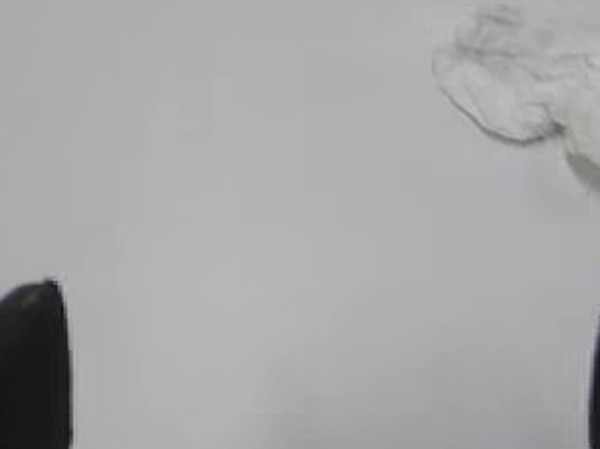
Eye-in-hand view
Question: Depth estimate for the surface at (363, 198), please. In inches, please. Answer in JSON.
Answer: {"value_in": 15.2}

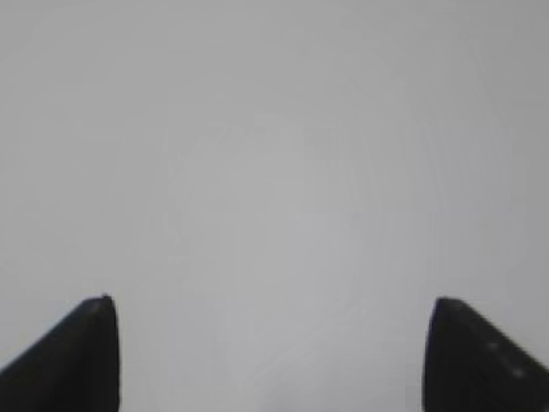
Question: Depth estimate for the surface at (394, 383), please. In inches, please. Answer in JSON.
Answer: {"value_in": 13.6}

